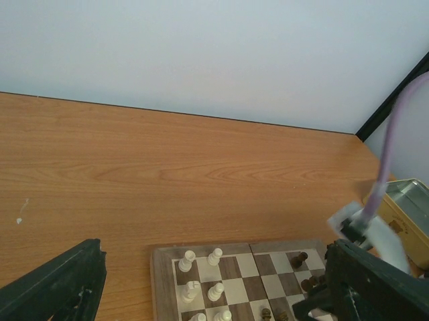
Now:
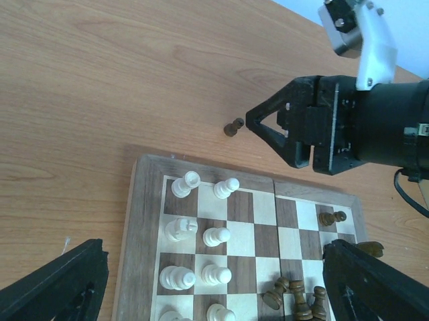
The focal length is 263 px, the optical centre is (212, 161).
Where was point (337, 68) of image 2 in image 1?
[280, 149]
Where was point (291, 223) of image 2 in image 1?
[270, 271]
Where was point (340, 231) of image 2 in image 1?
[311, 268]
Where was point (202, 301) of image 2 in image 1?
out of view
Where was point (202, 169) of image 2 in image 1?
[197, 249]
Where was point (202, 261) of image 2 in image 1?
[211, 313]
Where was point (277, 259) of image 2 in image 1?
[266, 300]
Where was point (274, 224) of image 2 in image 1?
[257, 275]
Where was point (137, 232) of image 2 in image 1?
[162, 302]
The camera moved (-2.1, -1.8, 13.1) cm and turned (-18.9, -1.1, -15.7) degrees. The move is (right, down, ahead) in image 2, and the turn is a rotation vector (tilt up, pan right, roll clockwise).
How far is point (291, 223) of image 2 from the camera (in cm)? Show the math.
Match in image 1: (270, 271)
Lens distortion: small
With the camera's turn undone = (270, 271) rotated by (18.9, 1.1, 15.7) degrees = (252, 191)
Shift in x = 252 - 291 = -39 px
Pixels from centre = 252 - 212 = 40 px
Depth = (focal length · move right - pixels from centre · move ahead) / shift = (263 · (-2.1) - 40 · 13.1) / (-39) = (-552.3 - 524) / (-39) = -1076.3 / (-39) = 27.6 cm
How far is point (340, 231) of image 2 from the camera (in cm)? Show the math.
Match in image 1: (311, 268)
Lens distortion: small
With the camera's turn undone = (311, 268) rotated by (18.9, 1.1, 15.7) degrees = (289, 198)
Shift in x = 289 - 340 = -51 px
Pixels from centre = 289 - 212 = 77 px
Depth = (focal length · move right - pixels from centre · move ahead) / shift = (263 · (-2.1) - 77 · 13.1) / (-51) = (-552.3 - 1008.7) / (-51) = -1561 / (-51) = 30.6 cm
